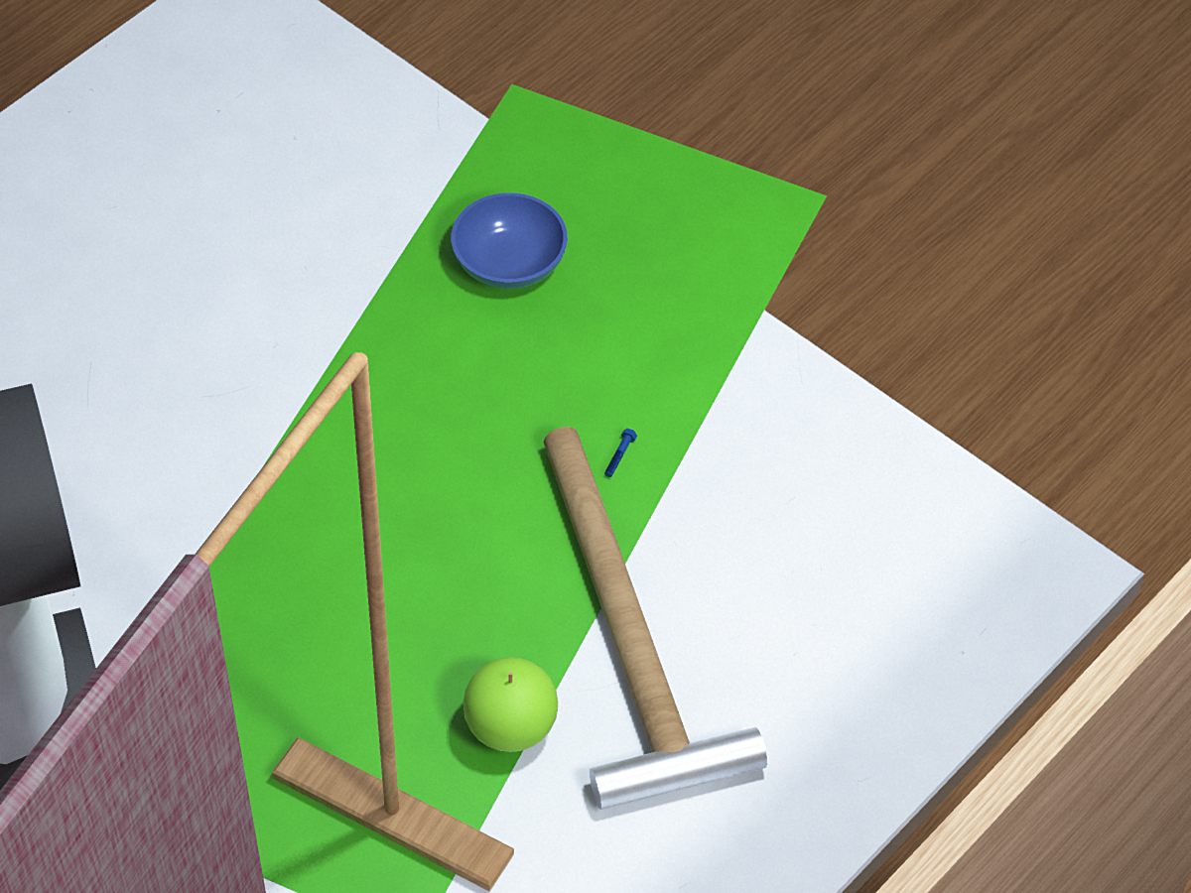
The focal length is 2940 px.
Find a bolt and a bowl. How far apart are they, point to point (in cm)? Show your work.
Bolt: at (620, 450), depth ≈ 201.3 cm
Bowl: at (509, 240), depth ≈ 212.5 cm
Gap in the image plane ≈ 17.2 cm
Depth gap = 212.5 − 201.3 = 11.2 cm
Distance = √(gap in the image plane² + depth gap²) = √(17.2² + 11.2²) = 20.5 cm
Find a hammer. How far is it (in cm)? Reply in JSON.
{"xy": [638, 657], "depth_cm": 189.5}
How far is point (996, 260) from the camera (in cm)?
326.0
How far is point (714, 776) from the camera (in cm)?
185.6
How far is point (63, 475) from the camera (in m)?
2.001
